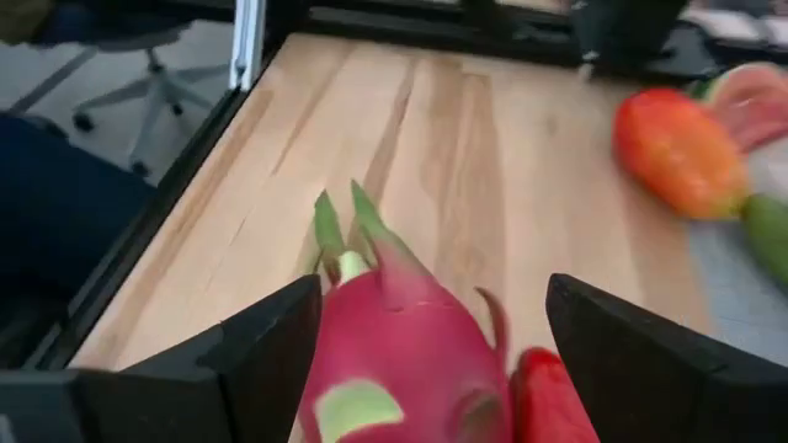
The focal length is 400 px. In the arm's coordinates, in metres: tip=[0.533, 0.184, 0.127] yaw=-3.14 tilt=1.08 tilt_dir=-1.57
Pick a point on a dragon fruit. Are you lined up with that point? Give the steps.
Dragon fruit: pixel (406, 357)
Spot straight below the gripper: (424, 362)
Offset right in the image ≈ -0.006 m
Offset up in the image ≈ 0.002 m
Image right, in the arm's axes = (cos(yaw), sin(yaw)) = (cos(-3.14), sin(-3.14)) = (-1.000, -0.002)
Image up, in the arm's axes = (-sin(yaw), cos(yaw)) = (0.002, -1.000)
Move = offset right × image right + offset up × image up = -0.006 × (-1.000, -0.002) + 0.002 × (0.002, -1.000) = (0.006, -0.002) m
Goal = tip + move = (0.533, 0.184) + (0.006, -0.002) = (0.539, 0.182) m
Distance to move = √(0.006² + (-0.002)²) = 0.006 m
Lined up (within 0.02 m)? 0.006 < 0.02, so yes
